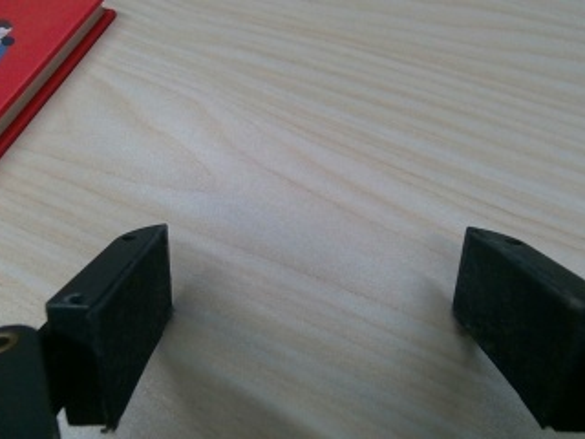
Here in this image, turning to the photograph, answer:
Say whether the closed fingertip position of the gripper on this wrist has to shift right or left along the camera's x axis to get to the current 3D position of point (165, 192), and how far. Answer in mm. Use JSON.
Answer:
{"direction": "left", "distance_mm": 42}

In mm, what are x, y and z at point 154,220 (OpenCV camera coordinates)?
(-40, 0, 114)

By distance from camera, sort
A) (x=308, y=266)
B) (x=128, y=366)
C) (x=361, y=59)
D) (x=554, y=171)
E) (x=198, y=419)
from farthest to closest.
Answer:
(x=361, y=59), (x=554, y=171), (x=308, y=266), (x=198, y=419), (x=128, y=366)

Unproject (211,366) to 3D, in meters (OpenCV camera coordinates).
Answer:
(-0.020, 0.035, 0.095)

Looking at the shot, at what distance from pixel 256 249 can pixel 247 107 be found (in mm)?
55

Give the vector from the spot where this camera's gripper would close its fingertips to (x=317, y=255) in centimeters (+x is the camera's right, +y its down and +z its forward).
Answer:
(0.3, 0.3, -0.2)

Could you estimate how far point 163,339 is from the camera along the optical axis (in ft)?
0.320

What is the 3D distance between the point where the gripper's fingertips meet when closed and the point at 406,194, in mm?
36

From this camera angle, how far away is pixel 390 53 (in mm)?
155

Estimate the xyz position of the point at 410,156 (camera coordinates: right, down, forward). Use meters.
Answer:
(0.038, -0.020, 0.130)

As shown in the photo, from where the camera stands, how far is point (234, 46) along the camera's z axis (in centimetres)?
15.4

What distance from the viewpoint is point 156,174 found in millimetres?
122

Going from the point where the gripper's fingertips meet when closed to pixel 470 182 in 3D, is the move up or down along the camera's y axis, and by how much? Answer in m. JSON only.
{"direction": "up", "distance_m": 0.018}

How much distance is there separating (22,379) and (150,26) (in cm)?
15.0

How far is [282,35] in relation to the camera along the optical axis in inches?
6.23

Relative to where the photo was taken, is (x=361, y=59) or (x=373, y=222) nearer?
(x=373, y=222)

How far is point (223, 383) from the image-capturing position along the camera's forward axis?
0.093 metres

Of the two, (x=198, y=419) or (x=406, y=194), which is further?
(x=406, y=194)

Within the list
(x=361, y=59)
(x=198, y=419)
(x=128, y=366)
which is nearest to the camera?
(x=128, y=366)

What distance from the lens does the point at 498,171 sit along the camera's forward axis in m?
0.128

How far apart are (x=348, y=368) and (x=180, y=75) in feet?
0.378

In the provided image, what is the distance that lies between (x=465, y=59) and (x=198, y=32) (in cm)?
10.5

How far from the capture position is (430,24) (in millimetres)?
165

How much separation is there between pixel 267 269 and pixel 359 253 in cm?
2.6

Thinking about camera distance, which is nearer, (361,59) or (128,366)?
(128,366)

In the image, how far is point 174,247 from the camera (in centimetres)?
11.0

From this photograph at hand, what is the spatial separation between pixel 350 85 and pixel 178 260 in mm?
88
